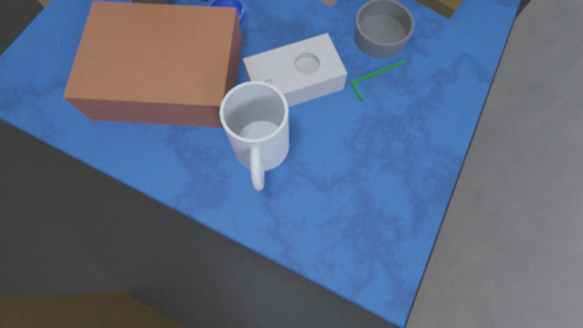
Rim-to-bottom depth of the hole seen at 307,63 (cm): 1.0cm
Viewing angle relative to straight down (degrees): 19 degrees
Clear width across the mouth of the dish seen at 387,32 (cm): 7.2cm
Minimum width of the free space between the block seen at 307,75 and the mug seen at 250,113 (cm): 0.7cm
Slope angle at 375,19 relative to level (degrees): 2 degrees
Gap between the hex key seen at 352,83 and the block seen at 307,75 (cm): 1.1cm
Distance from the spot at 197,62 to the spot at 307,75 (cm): 13.4cm
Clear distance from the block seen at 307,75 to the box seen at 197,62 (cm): 1.2cm
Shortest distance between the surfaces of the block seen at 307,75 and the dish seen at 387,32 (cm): 4.3cm
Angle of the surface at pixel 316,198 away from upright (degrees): 90 degrees
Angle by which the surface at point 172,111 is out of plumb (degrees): 0 degrees
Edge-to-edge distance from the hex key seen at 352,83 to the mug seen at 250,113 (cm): 10.8cm
